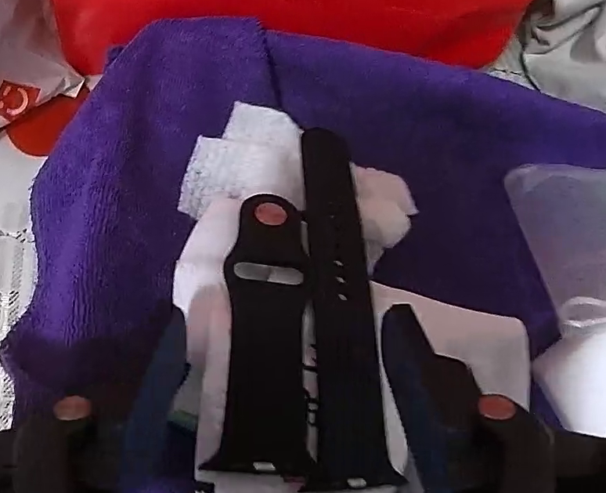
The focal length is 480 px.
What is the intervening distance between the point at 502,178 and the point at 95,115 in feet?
0.61

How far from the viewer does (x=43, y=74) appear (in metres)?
0.19

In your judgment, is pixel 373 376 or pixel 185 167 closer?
pixel 373 376

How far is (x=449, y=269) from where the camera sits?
0.651ft

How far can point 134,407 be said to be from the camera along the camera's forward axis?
0.08m

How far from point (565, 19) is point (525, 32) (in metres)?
0.05

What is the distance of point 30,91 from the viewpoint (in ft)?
0.60

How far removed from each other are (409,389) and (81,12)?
0.18 m

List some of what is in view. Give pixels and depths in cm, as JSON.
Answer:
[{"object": "black watch strap", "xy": [337, 275], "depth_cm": 15.4}, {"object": "purple towel", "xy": [134, 197], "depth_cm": 15.0}, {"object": "white glove", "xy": [212, 275], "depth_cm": 14.1}]

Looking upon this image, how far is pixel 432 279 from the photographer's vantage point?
0.19m

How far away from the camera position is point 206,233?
15.0cm

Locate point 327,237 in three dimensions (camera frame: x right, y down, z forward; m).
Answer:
(0.008, -0.003, 0.161)

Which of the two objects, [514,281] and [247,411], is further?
[514,281]

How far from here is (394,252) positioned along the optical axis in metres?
0.20

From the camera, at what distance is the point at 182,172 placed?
16.8cm

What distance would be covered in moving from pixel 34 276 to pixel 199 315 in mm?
75

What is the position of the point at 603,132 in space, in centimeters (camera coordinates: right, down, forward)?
(16.8, -5.8, 22.5)

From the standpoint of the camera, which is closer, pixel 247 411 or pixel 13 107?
pixel 247 411
